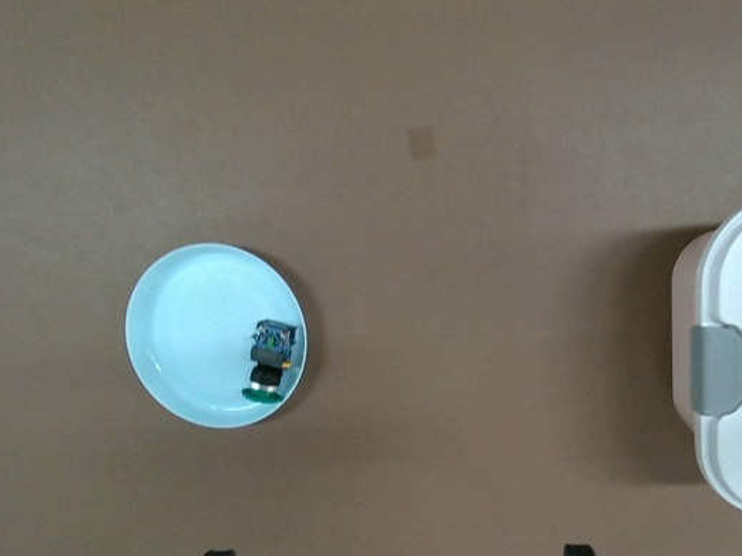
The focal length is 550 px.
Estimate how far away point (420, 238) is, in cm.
53.2
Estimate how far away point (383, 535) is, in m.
0.589
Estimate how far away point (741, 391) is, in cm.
39.0
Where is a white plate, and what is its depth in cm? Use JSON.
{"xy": [198, 302], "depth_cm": 55.7}
